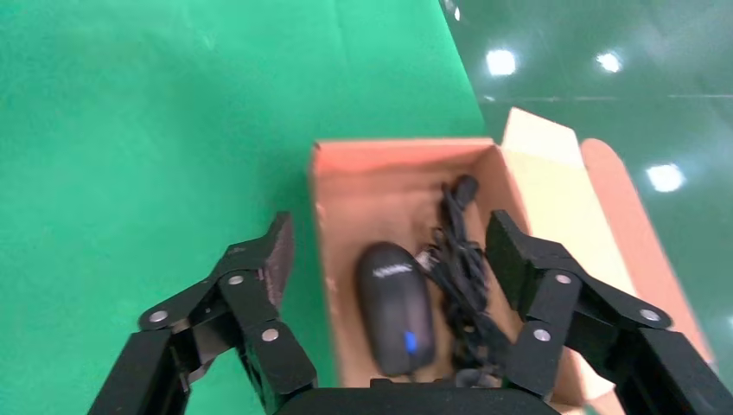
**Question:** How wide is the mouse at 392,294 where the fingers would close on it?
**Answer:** Best guess: 5.5 centimeters.

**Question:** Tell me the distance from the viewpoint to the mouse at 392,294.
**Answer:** Its depth is about 28.8 centimeters.

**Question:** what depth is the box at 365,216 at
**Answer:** 33.6 centimeters from the camera.

